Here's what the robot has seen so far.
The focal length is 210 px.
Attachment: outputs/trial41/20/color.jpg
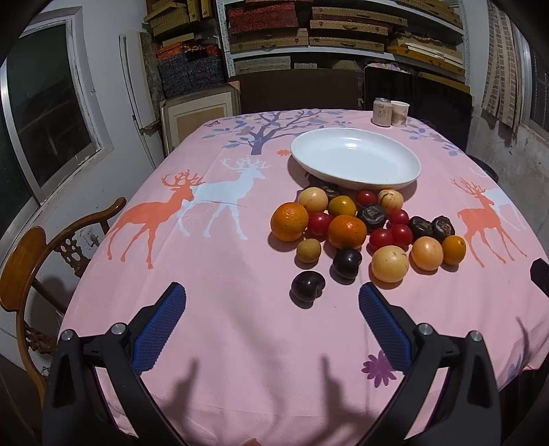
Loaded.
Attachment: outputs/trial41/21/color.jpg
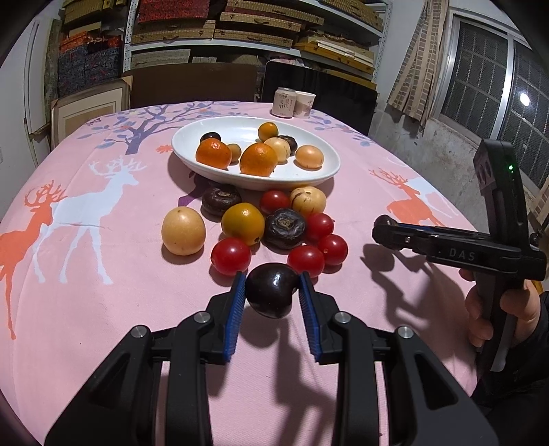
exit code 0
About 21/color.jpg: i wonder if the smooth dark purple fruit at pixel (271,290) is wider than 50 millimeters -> No
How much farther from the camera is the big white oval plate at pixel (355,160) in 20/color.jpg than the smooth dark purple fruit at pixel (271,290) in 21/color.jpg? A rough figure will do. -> 274 millimeters
